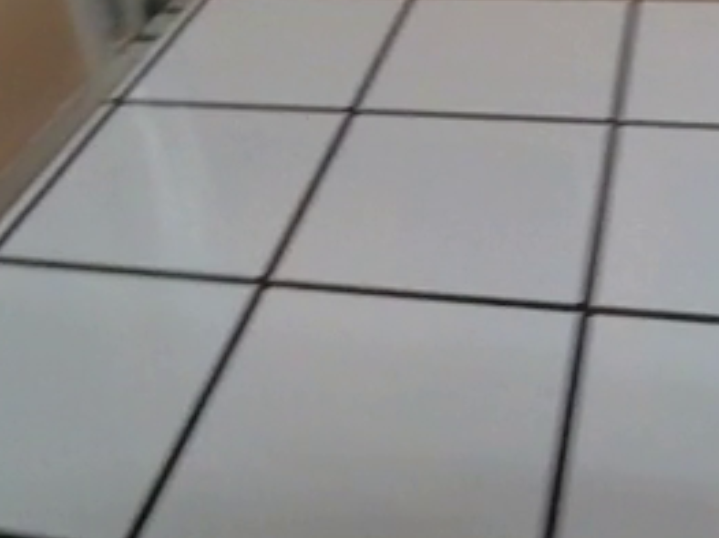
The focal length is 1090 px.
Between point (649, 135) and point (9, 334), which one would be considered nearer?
point (9, 334)

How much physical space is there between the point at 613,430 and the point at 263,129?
0.19 meters

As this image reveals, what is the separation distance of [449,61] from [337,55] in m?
0.05

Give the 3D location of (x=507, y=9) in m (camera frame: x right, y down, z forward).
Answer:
(0.065, -0.114, 0.463)

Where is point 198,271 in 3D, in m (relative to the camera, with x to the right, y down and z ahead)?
(-0.051, 0.000, 0.350)

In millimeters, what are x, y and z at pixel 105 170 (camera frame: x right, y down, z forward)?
(-93, -37, 404)

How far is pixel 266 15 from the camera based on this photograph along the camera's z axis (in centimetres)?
48.8

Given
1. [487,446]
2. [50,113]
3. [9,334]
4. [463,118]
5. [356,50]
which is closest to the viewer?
[487,446]

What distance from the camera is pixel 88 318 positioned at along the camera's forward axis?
34.0cm

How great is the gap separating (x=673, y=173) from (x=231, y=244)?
14.9cm

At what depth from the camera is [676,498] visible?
258 millimetres

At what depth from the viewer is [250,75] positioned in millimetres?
446

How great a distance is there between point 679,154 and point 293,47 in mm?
177

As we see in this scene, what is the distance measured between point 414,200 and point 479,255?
3.8 centimetres

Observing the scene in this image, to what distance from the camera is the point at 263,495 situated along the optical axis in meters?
0.28

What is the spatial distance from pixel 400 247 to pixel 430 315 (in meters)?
0.03

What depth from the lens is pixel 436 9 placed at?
1.548 ft

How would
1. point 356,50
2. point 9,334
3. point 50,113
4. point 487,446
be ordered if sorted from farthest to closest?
point 50,113 → point 356,50 → point 9,334 → point 487,446

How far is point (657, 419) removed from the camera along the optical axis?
0.28 meters

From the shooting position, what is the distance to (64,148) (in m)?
0.42

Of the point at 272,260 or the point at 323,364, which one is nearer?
the point at 323,364

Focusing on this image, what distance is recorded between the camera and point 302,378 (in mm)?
307

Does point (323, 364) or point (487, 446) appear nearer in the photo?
point (487, 446)
